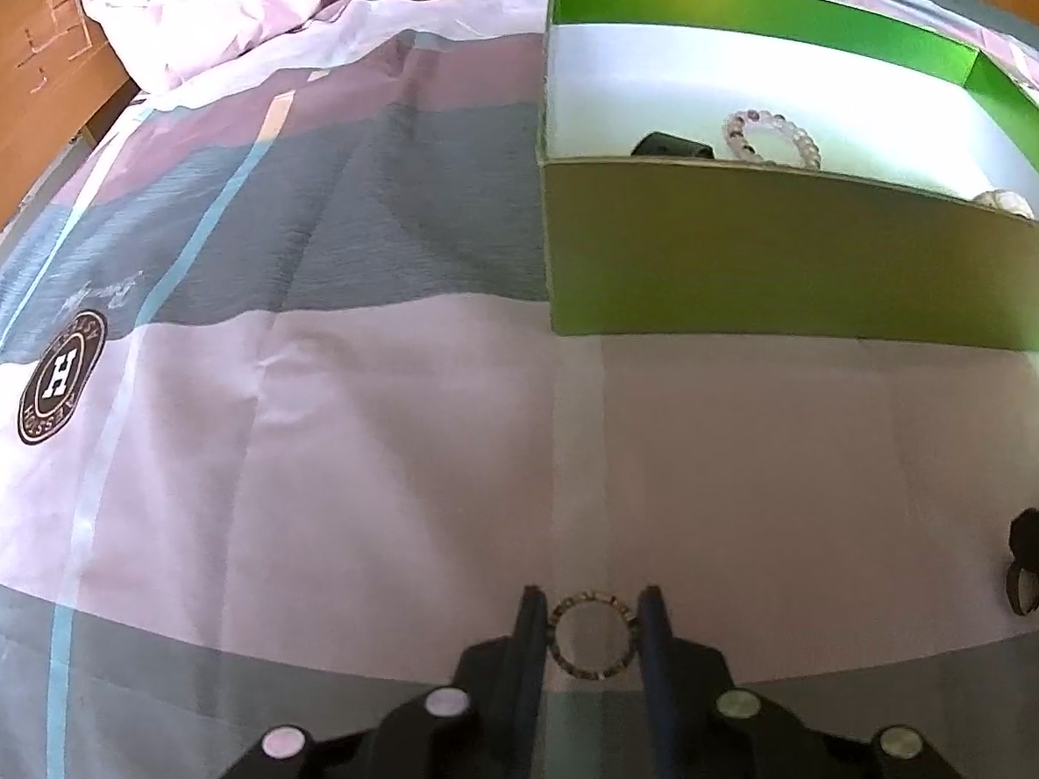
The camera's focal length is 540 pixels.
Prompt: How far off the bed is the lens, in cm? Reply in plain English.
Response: The camera is at 14.7 centimeters.

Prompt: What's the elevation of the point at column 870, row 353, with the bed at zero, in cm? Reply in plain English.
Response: It's 0.0 centimeters up.

